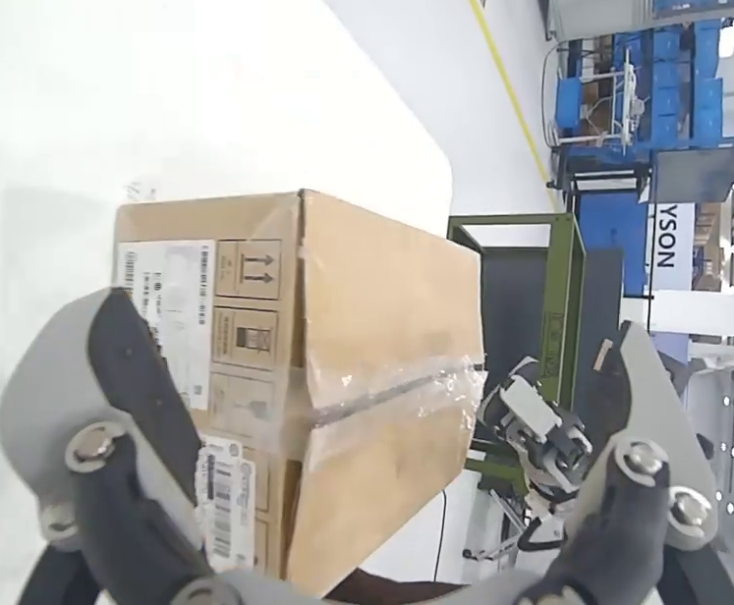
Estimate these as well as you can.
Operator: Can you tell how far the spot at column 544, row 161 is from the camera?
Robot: 4.979 metres or so.
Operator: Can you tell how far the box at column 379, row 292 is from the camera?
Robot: 0.318 metres or so.
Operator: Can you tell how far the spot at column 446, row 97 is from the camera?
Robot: 2.497 metres or so.
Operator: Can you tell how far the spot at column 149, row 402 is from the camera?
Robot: 0.093 metres or so.
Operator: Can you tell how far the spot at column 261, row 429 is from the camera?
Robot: 0.254 metres or so.
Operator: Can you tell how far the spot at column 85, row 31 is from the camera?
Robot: 0.301 metres or so.
